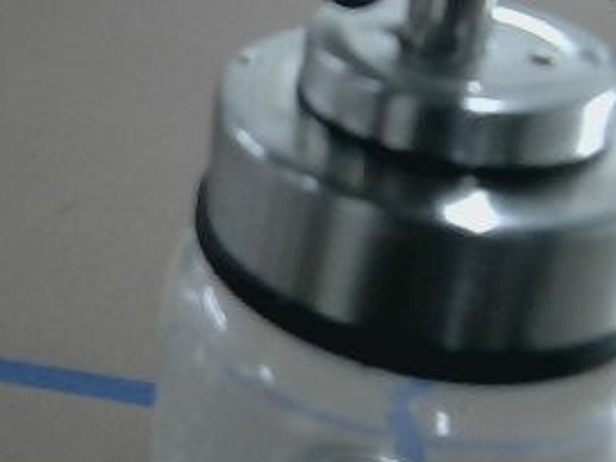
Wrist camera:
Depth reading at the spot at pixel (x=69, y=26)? 53.0cm.
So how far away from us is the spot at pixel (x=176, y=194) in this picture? 40.7cm.
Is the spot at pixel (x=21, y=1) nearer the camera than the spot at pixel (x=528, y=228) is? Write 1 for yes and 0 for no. 0
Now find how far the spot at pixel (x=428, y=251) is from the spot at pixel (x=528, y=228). 0.9cm.
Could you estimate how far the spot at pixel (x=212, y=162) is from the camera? 10.9cm.
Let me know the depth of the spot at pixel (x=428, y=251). 9.7cm.
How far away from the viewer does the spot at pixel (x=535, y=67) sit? 10.7cm.
